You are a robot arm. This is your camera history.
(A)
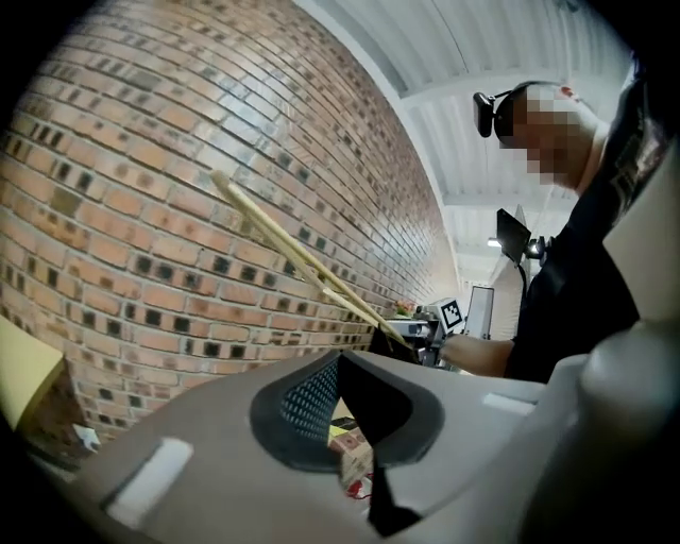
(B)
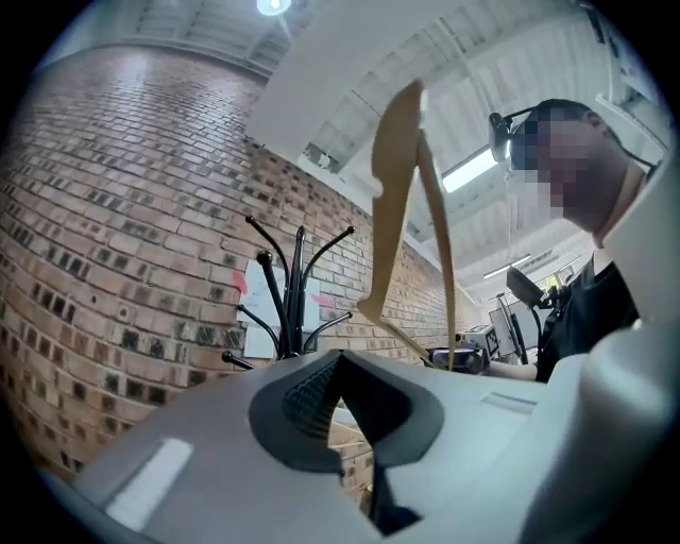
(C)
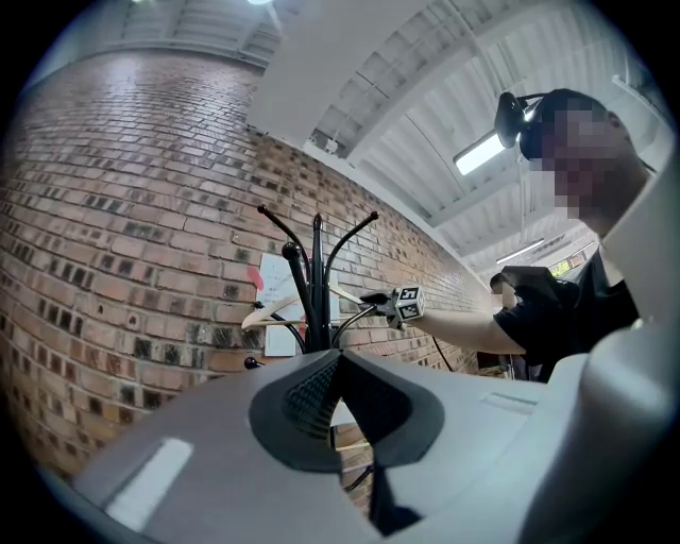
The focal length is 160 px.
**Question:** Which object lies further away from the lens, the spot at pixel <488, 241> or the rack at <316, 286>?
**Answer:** The spot at pixel <488, 241> lies farther out.

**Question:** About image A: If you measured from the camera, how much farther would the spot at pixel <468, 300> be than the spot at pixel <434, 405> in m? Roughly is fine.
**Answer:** It's 3.9 m deeper.

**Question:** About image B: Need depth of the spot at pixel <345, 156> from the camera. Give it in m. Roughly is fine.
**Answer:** Approximately 1.2 m.

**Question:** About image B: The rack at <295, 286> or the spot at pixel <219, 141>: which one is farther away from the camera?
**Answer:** The spot at pixel <219, 141> is more distant.

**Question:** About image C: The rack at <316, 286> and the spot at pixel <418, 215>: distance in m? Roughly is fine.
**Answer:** It comes to 2.1 m.

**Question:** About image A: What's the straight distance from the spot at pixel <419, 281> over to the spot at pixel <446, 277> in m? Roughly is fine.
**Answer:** I get 1.7 m.

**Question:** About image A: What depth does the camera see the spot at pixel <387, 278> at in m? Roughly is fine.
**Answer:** That's 1.0 m.

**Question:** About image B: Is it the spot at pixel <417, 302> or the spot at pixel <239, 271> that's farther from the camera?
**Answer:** Looks like the spot at pixel <417, 302>.

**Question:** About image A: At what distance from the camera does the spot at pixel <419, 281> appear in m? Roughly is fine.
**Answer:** Maybe 1.4 m.

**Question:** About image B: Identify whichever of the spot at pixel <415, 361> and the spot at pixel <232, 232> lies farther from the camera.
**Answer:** The spot at pixel <415, 361> is the farther one.

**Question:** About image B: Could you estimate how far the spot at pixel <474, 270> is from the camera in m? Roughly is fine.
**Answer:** 3.4 m, roughly.

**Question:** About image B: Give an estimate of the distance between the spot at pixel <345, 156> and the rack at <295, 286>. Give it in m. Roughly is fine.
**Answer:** ~1.4 m

